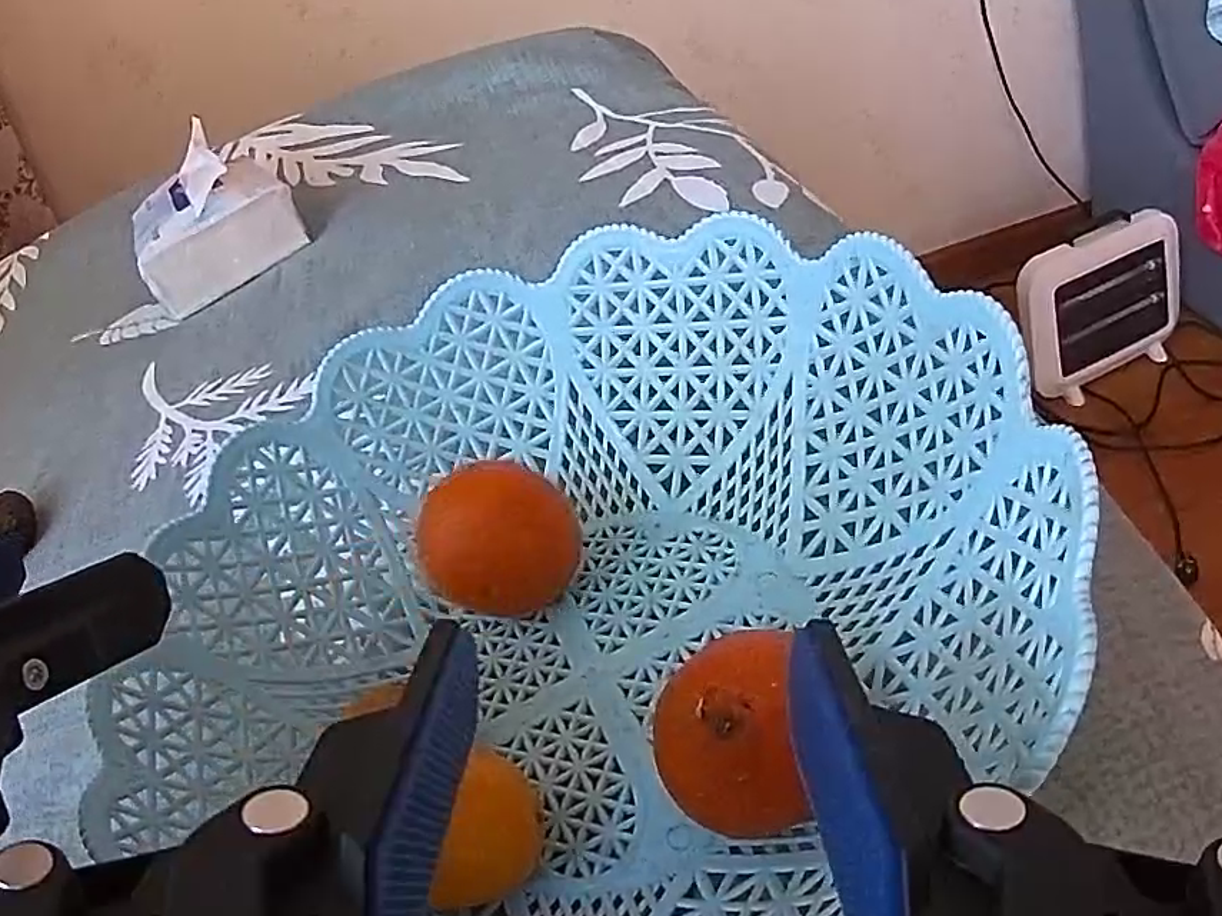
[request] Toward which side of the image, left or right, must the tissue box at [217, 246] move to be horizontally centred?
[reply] right
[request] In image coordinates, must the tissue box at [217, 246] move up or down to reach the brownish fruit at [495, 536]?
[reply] down
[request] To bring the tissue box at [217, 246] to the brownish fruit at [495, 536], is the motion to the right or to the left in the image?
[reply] right
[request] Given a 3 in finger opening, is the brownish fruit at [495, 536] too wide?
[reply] No
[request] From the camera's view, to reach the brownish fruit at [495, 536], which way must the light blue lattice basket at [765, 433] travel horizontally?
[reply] left
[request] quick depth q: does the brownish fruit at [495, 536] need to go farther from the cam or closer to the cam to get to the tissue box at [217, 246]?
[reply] farther
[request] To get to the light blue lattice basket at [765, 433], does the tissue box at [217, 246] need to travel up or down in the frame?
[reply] down
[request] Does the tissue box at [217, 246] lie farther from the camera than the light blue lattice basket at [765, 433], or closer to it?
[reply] farther
